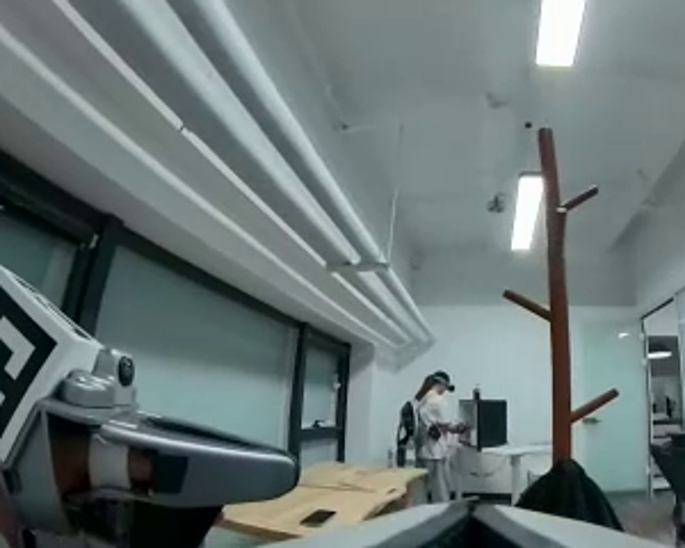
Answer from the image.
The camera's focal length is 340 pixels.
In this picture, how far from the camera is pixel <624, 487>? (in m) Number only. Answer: 2.699
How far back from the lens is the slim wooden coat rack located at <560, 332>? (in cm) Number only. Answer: 48.7
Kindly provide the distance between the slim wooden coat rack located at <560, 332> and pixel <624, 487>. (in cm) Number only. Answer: 446.1
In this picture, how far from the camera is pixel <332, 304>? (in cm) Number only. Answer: 287.6
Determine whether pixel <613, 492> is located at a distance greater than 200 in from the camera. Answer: nope
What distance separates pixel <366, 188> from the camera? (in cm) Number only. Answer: 331.2
